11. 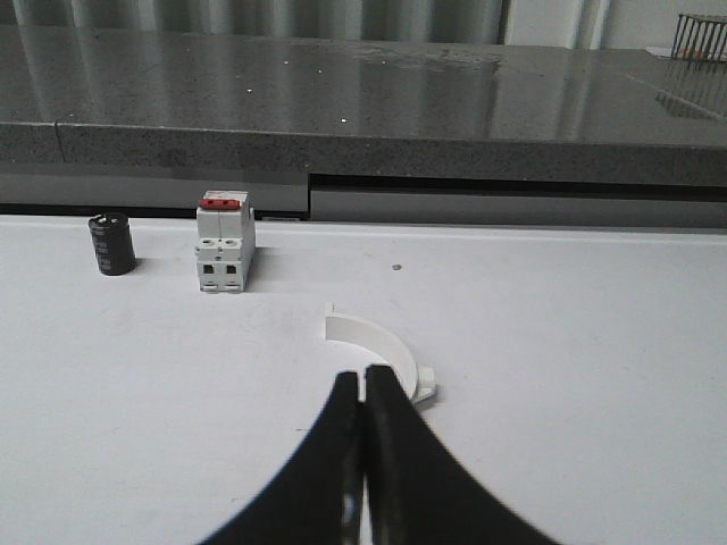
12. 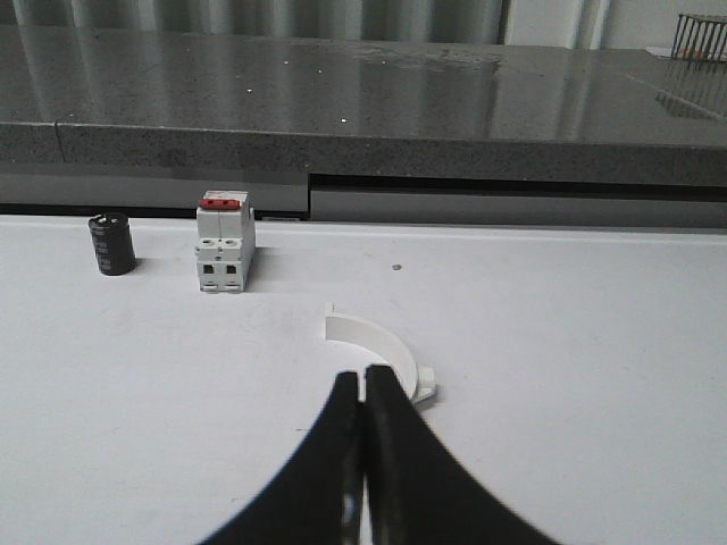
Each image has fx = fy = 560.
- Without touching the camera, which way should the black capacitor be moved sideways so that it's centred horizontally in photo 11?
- Right.
